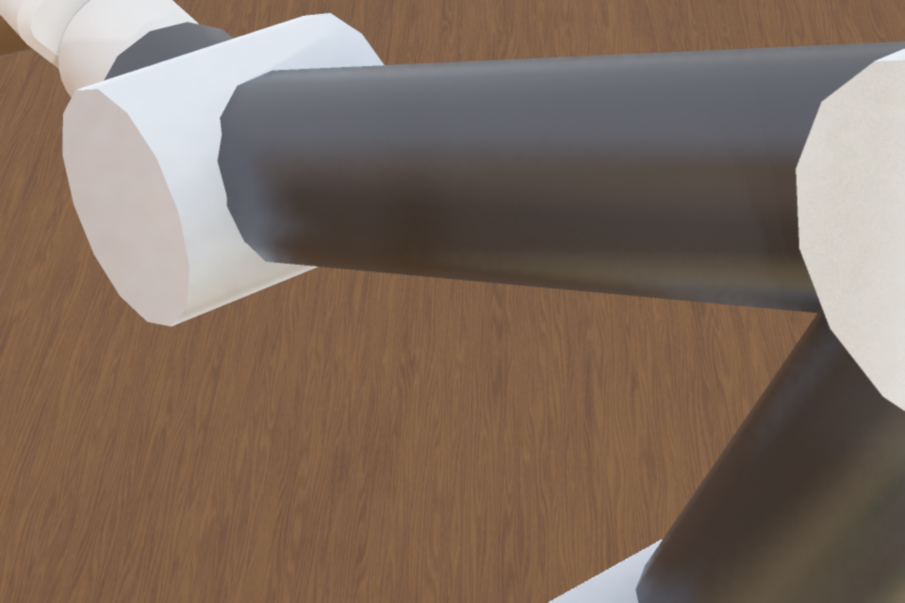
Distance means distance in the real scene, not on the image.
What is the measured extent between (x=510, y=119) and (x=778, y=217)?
122 mm

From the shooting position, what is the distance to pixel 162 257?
778 millimetres

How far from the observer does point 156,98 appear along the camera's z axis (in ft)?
2.511

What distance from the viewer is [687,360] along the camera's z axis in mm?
2364

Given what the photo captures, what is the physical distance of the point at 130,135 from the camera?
76.1 centimetres

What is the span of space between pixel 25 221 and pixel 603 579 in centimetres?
200.3

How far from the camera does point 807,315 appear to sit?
2.446m

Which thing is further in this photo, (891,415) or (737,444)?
(737,444)

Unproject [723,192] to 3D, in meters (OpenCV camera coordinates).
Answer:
(0.079, -0.032, 0.553)

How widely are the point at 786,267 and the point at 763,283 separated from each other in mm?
14

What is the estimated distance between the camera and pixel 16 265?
252.0 cm

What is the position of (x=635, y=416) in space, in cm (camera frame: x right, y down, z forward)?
(22.0, 13.9, 227.1)

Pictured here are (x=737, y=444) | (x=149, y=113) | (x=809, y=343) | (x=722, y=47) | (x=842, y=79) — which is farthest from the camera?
(x=722, y=47)

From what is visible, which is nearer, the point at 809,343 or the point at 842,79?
the point at 842,79

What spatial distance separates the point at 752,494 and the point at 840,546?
0.035 m

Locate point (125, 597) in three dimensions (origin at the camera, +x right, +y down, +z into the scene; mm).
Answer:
(-348, 315, 2012)

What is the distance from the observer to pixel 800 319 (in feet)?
7.997

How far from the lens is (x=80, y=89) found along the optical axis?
0.786 m

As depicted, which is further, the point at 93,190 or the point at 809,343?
the point at 93,190

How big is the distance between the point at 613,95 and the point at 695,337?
5.988 ft

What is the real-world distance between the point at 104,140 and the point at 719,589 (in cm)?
32.1

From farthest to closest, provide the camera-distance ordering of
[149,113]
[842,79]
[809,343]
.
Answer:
[149,113] → [809,343] → [842,79]

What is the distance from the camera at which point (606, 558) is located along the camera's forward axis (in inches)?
81.48
